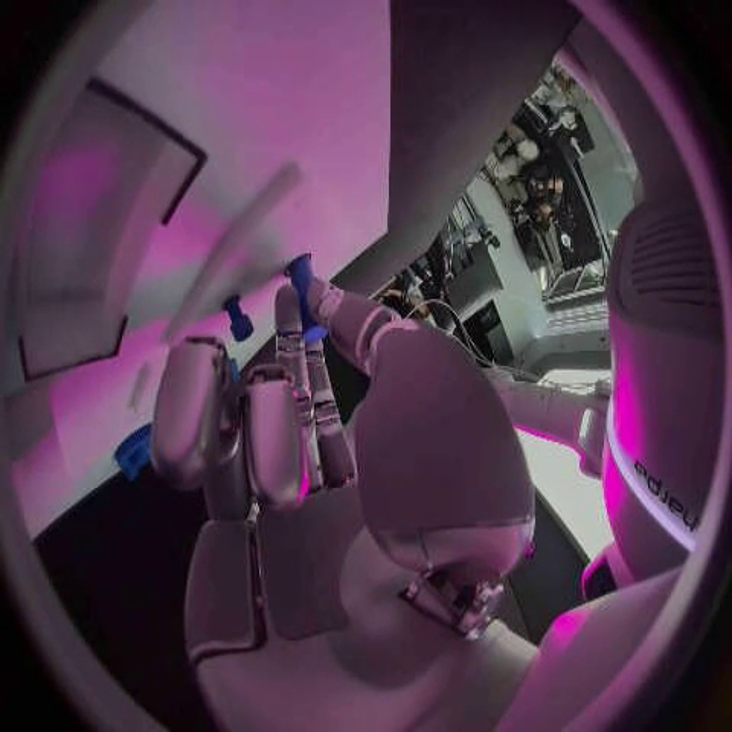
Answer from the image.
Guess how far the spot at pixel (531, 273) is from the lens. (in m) 2.138m
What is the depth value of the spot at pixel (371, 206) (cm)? 14.7cm
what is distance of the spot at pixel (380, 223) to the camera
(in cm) 19.0cm
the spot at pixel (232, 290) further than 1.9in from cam Yes
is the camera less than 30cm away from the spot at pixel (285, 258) Yes
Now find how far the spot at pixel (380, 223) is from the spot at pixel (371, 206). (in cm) 4.6cm
